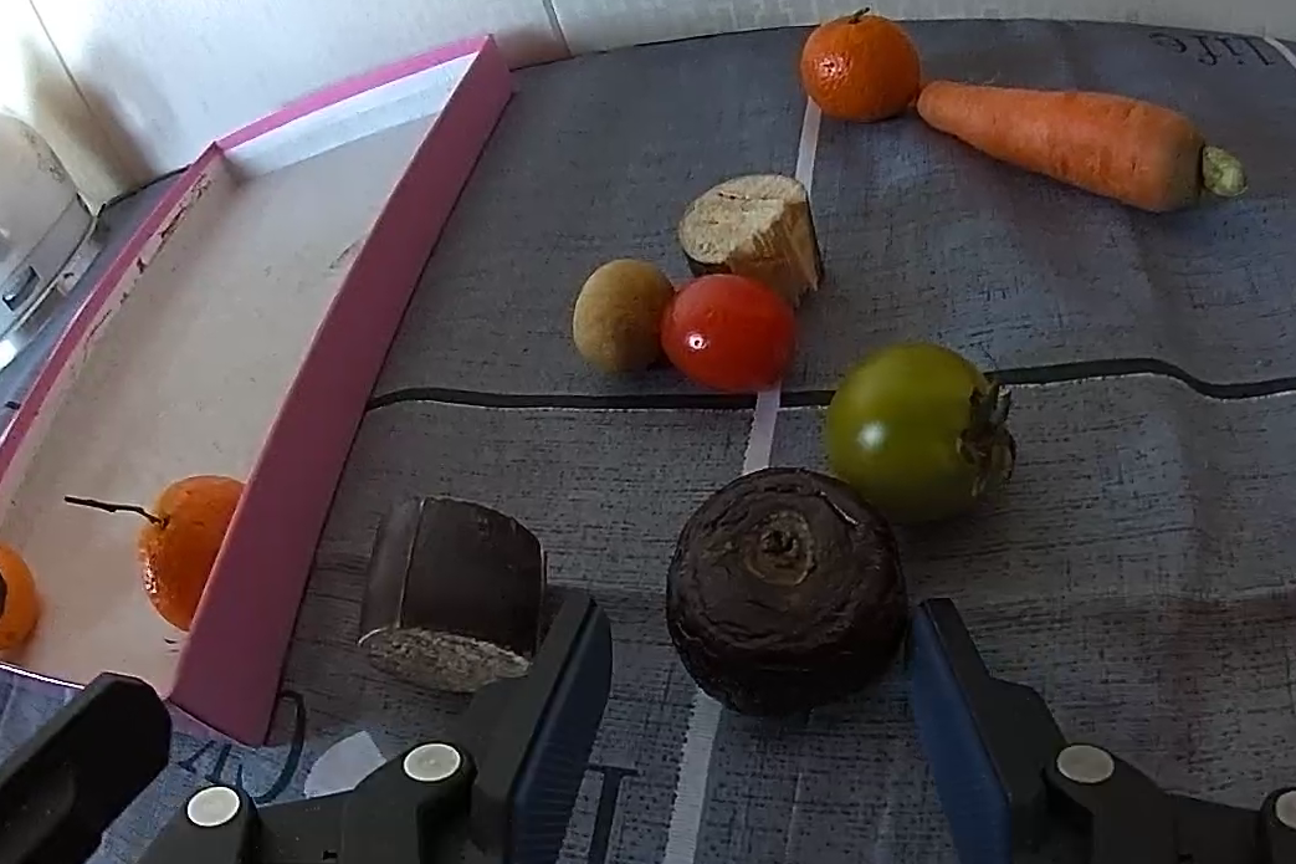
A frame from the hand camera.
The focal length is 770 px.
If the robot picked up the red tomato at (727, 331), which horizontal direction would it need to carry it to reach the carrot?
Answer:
right
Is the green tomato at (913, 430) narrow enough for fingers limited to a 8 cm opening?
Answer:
yes
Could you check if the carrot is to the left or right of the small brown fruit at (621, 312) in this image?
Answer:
right
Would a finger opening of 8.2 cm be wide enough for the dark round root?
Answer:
yes
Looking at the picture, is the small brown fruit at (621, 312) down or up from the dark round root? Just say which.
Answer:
up
